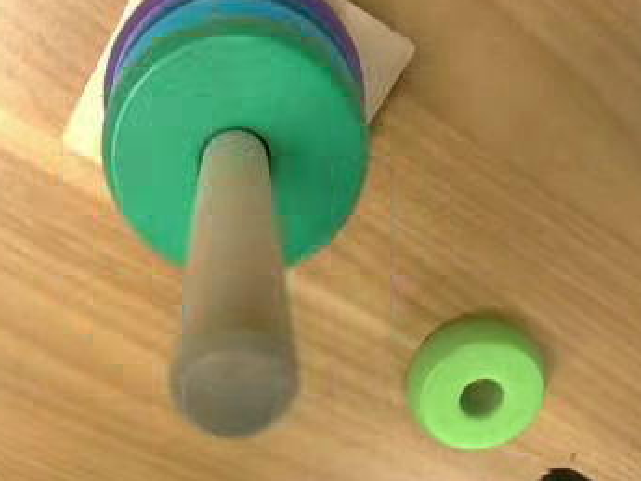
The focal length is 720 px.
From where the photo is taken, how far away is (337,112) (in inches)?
6.00

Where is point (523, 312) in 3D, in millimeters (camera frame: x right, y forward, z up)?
(79, 293, -29)

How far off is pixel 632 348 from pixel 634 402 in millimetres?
27

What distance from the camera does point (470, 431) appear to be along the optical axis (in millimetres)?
286

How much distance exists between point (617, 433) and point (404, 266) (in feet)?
0.42

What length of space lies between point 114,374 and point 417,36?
0.559 feet

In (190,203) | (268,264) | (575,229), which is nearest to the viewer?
(268,264)

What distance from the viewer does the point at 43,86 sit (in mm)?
238

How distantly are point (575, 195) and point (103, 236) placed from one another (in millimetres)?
175

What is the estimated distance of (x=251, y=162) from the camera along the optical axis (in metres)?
0.13

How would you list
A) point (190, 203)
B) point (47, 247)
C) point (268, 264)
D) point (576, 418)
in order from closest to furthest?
point (268, 264) → point (190, 203) → point (47, 247) → point (576, 418)

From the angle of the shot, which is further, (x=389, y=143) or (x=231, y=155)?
(x=389, y=143)

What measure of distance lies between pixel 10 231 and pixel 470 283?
0.17 meters

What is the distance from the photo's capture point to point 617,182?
0.28m

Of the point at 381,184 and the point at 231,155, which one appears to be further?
the point at 381,184

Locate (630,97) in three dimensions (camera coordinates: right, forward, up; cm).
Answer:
(11.0, 26.6, 5.1)

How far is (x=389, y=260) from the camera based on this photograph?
0.28 metres

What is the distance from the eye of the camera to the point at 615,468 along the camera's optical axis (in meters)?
0.33

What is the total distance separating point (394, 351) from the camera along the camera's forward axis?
292 mm

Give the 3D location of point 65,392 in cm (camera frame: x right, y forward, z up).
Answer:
(-10.2, 28.1, -6.1)

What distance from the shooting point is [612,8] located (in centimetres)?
25.3

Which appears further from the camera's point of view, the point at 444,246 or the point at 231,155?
the point at 444,246

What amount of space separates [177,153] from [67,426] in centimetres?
18.0
